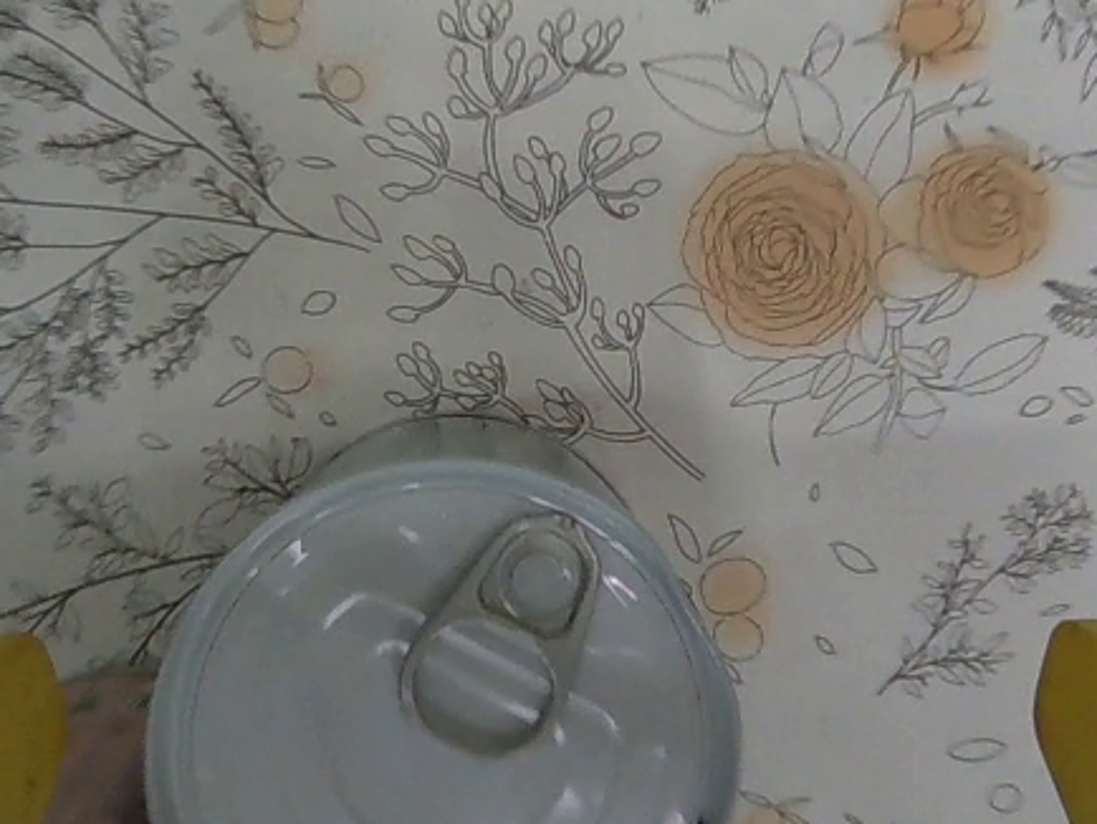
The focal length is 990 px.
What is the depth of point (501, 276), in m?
0.188
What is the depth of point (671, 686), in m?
0.127
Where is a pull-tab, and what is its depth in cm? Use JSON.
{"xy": [491, 666], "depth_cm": 12.5}
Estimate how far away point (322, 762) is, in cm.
12.3
